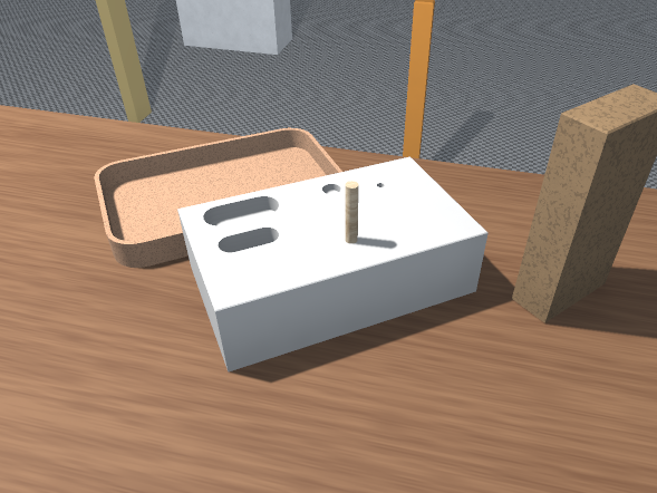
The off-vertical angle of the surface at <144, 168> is 0 deg.
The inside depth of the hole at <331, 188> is 0.4 centimeters.
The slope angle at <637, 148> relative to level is 90 deg.
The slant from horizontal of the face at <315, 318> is 90 deg.
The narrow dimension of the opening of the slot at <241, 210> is 1.9 centimeters.
